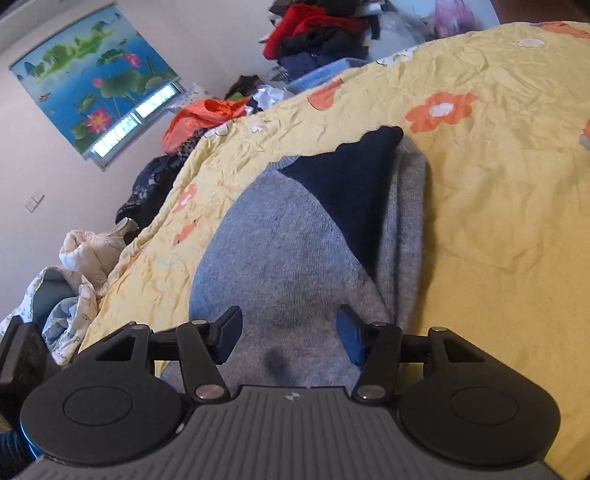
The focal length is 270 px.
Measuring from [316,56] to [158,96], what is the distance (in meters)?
1.558

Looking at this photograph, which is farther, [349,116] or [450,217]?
[349,116]

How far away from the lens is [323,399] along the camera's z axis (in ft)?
0.185

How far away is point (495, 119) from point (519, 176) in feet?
0.299

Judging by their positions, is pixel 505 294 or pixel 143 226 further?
pixel 143 226

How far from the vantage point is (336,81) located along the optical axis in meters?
0.531

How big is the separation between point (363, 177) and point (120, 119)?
2.420 meters

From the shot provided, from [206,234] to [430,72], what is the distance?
0.441 metres

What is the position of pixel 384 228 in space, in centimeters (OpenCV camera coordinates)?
(5.6, -1.1, 16.0)

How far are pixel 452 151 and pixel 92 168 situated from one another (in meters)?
2.320

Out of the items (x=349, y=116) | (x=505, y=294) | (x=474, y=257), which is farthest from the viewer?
(x=349, y=116)

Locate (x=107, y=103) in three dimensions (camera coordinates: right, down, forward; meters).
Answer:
(-1.563, -1.209, 1.675)

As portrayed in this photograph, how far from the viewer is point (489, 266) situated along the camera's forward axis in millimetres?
129

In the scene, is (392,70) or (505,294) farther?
(392,70)

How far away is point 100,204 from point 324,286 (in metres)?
2.211

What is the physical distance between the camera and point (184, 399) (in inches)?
2.09

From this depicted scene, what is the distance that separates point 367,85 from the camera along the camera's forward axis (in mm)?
417

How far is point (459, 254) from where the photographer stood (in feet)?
0.480

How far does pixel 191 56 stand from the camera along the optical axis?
2.182 metres

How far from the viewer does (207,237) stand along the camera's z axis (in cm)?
39.2

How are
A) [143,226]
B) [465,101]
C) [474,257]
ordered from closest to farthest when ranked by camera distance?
[474,257] → [465,101] → [143,226]

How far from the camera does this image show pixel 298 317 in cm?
16.6

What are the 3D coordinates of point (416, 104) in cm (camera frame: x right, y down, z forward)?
(16.2, -18.5, 29.6)
